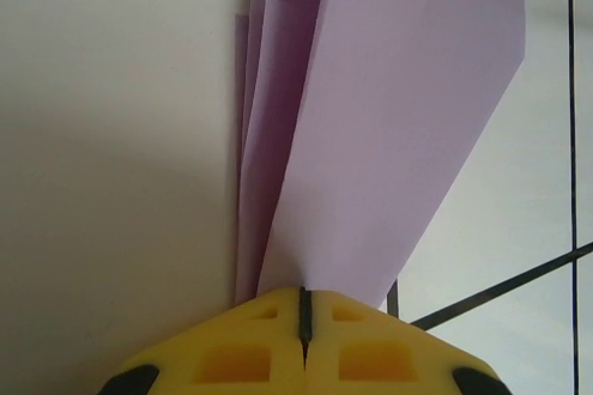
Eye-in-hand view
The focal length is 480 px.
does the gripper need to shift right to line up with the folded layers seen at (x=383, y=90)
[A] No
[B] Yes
[B] Yes
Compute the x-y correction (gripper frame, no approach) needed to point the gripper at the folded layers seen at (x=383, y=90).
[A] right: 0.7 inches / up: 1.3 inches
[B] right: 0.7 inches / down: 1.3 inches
[A] right: 0.7 inches / up: 1.3 inches
